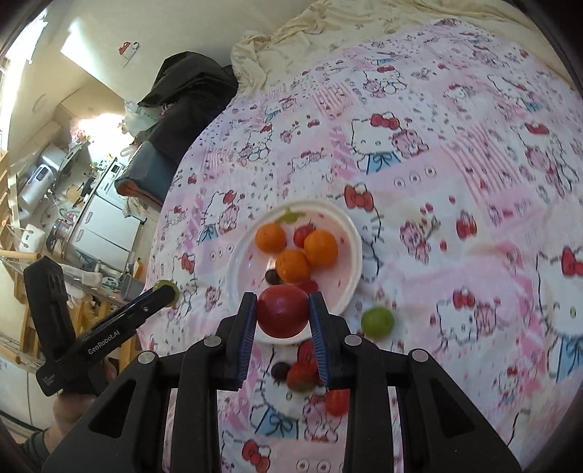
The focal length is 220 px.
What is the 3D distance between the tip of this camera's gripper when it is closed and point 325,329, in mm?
47

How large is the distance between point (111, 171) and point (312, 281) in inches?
118.98

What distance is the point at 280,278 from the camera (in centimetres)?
29.4

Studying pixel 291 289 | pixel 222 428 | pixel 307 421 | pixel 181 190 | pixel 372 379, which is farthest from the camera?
pixel 181 190

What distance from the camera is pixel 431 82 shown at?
10.46 inches

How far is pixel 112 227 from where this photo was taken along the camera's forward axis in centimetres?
204.8

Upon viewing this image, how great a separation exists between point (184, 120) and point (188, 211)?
1.788ft

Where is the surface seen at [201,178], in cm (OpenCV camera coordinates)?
(-19.9, -15.7, 51.4)

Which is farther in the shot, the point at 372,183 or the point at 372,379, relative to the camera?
the point at 372,183

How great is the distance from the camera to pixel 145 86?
110.6 centimetres

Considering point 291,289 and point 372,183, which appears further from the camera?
point 372,183

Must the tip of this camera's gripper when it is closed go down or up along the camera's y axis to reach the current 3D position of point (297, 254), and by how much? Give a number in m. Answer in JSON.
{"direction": "up", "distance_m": 0.022}

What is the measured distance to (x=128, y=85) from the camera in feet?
3.484

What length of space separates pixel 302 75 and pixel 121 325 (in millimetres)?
802

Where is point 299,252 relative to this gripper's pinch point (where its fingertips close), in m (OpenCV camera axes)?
(0.019, -0.024, 0.143)

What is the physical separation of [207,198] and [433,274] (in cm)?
44.8

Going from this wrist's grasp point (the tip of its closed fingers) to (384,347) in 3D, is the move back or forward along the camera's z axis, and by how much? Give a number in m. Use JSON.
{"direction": "forward", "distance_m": 0.057}

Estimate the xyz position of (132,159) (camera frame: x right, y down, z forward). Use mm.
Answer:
(-450, -249, 531)

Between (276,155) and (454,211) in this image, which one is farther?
(276,155)

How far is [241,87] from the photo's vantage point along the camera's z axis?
3.043ft

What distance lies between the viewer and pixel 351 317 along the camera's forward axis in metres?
0.222

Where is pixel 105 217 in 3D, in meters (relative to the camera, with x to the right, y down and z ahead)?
(-2.041, -0.287, 1.983)

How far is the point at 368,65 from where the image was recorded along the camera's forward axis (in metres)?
0.386

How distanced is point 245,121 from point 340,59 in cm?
37.5

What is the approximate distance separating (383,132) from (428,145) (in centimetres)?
7.9

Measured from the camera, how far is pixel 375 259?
23.5 centimetres

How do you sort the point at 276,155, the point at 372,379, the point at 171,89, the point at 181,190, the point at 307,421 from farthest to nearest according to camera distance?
the point at 171,89, the point at 181,190, the point at 276,155, the point at 307,421, the point at 372,379
